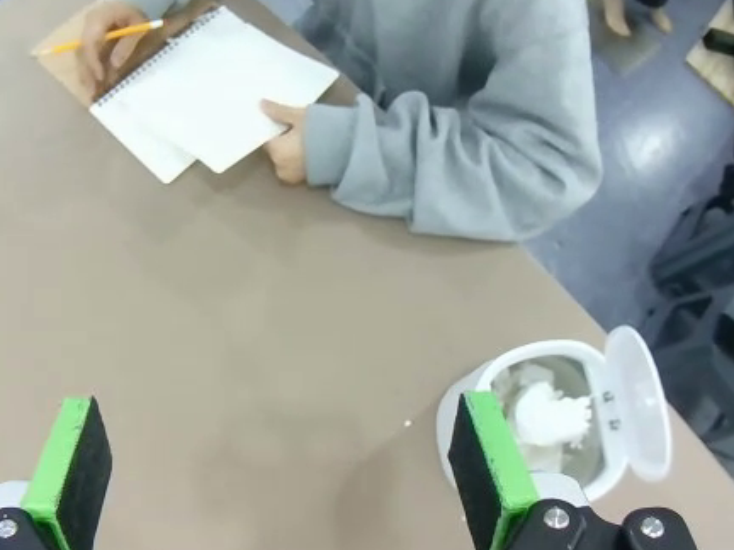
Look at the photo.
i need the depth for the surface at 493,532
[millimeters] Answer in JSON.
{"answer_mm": 104}
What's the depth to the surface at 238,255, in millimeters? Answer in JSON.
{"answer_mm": 610}
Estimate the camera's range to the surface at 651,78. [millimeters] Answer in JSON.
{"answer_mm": 1922}
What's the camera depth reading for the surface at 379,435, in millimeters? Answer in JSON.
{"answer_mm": 572}
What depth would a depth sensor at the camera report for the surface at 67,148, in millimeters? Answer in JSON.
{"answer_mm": 625}
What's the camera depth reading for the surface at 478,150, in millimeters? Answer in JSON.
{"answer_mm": 598}
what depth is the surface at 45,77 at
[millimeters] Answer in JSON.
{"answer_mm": 650}
